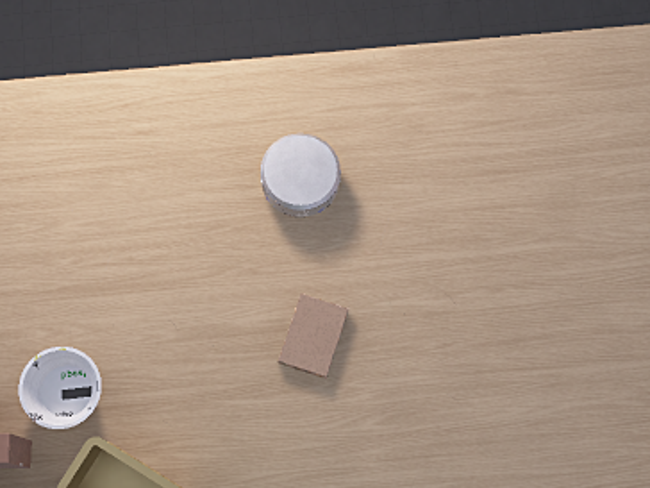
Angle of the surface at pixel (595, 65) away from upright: 90 deg
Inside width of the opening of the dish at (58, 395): 0.075 metres
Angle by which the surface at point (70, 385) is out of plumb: 90 deg
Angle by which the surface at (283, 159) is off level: 0 deg
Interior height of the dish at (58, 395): 0.031 metres
